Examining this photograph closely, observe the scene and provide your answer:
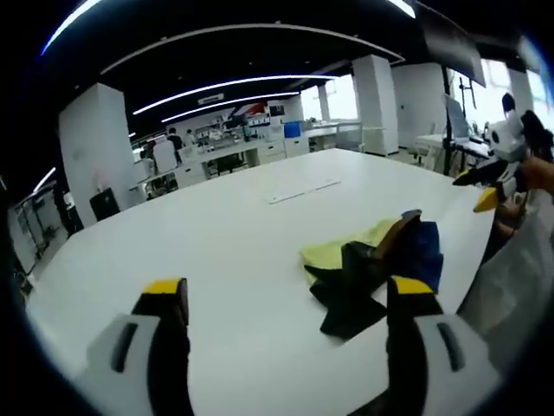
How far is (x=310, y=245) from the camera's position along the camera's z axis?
0.380m

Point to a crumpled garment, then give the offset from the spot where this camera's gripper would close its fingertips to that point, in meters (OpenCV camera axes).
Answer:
(381, 260), offset (0.150, 0.035, 0.117)

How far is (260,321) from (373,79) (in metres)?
4.897

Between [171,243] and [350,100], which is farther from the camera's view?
[350,100]

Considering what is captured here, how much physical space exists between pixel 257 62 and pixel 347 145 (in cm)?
323.4

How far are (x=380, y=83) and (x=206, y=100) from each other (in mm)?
5344

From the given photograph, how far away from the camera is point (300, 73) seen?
15.191 ft

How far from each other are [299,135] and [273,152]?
0.578 m

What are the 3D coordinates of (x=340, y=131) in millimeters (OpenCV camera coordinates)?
(924, -1205, 2755)

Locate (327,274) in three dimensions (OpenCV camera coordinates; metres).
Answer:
(0.071, 0.115, 0.280)

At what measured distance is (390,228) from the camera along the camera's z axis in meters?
0.281

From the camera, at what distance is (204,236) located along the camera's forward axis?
484 mm

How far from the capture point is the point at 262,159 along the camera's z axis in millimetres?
2510

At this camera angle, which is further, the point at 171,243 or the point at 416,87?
the point at 416,87

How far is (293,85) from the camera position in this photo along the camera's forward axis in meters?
5.906

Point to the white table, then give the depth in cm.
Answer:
(216, 243), 44.4 cm

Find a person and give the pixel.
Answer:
(175, 138)

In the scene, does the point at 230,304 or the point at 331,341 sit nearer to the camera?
the point at 331,341

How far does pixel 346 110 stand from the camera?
5115mm

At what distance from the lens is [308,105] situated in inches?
246.71
